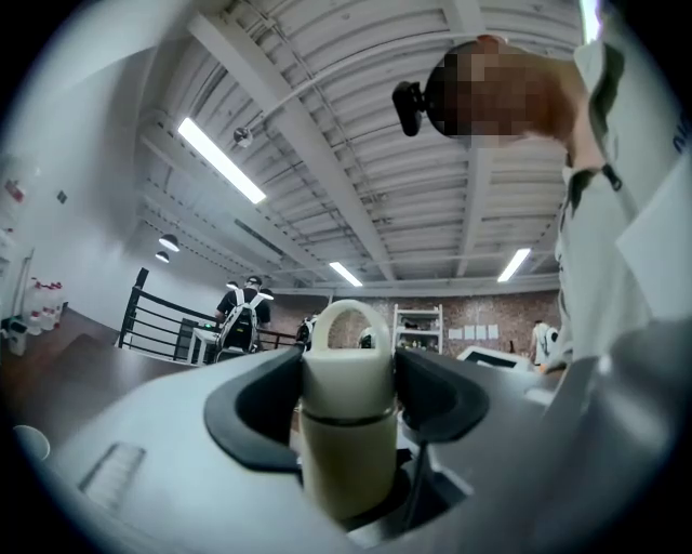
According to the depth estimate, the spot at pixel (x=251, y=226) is 2.58 meters from the camera.
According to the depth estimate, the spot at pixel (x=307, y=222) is 2.80 meters from the camera.
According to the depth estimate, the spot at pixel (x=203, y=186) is 1.78 meters from the camera.
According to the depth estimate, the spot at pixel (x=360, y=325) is 4.10 meters from the camera.
